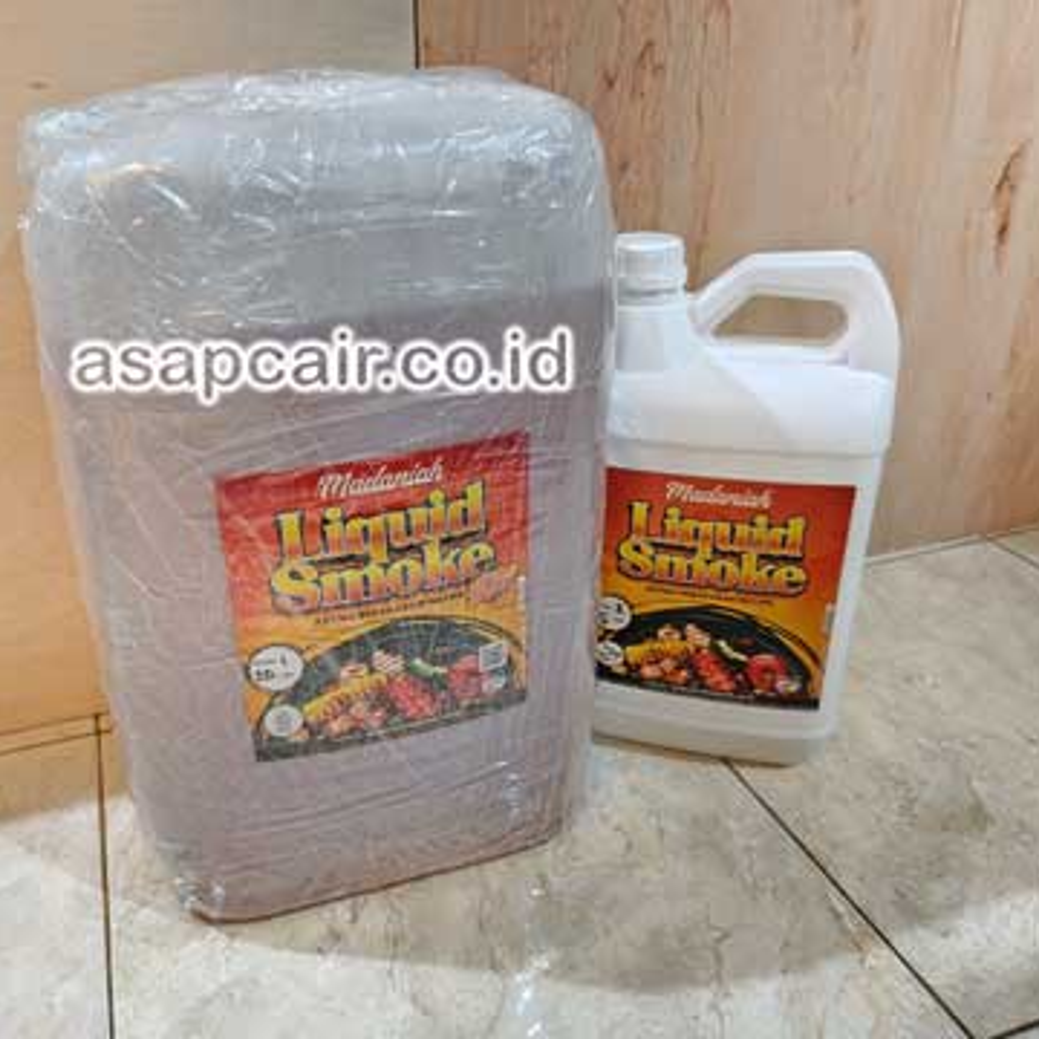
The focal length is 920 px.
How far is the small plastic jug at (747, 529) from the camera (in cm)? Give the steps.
Edges: (773, 250), (747, 762)
Physical size: about 34.0 cm
Apparent size = sqrt((773 - 747)^2 + (762 - 250)^2) = 513 px
Distance = focal length * physical size / apparent size = 920 * 34.0 / 513 = 61.0 cm
